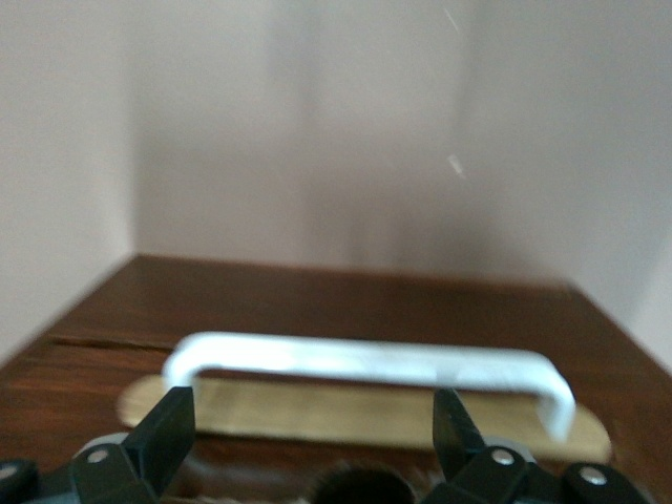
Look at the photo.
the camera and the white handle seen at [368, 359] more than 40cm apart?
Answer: no
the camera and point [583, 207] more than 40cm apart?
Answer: no
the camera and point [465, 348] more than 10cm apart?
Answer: yes
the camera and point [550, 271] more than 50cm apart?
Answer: no
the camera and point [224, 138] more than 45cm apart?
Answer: no
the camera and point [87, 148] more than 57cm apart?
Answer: no
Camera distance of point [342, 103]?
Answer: 26.9cm
